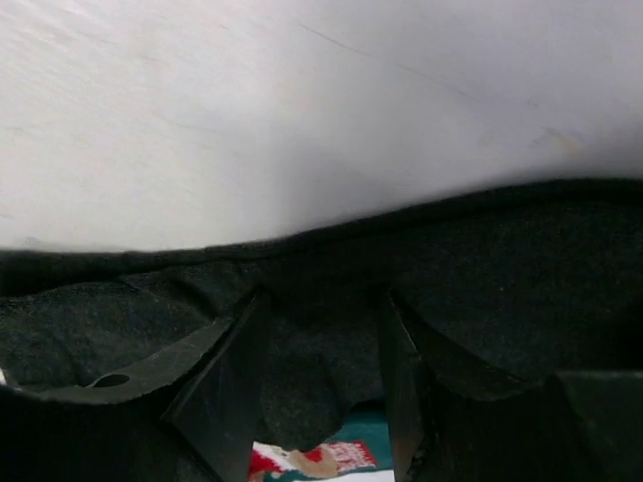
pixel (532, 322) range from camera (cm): 15.3
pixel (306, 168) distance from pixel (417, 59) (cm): 3.8
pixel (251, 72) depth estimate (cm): 9.8
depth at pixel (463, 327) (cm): 15.5
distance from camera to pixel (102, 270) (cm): 14.4
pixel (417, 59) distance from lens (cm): 9.5
